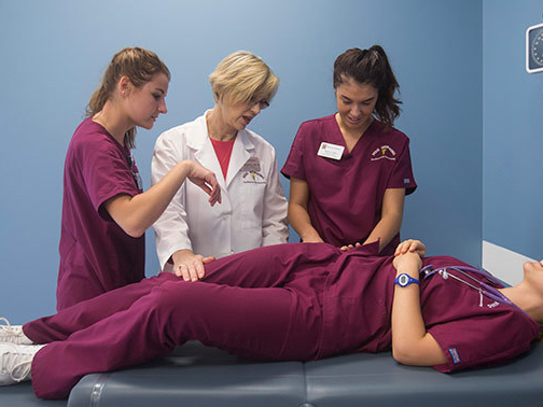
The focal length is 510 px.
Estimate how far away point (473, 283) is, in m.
1.423
